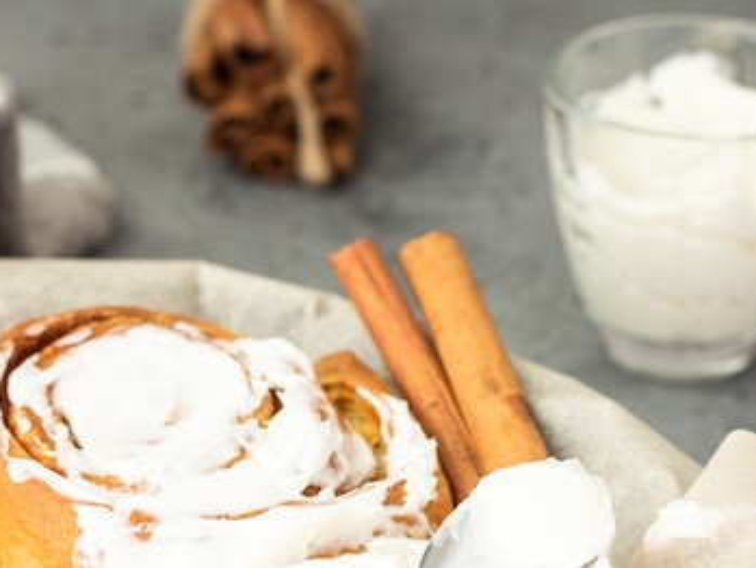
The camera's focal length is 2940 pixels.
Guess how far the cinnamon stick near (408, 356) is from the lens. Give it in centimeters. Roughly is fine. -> It's about 78 cm away.
